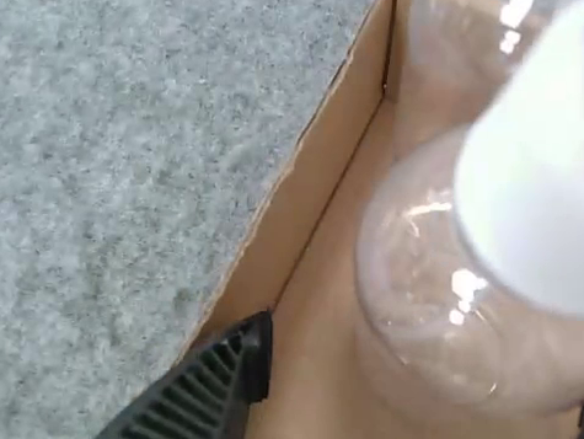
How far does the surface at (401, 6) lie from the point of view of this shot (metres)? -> It's about 0.153 m away.
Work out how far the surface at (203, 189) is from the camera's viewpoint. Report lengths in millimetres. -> Somewhere near 191 mm.
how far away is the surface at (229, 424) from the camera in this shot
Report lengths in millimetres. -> Close to 101 mm.
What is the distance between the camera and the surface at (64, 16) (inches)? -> Maybe 8.8 in.
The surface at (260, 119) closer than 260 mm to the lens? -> yes
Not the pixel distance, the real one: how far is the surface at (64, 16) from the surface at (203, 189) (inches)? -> Somewhere around 3.8 in.
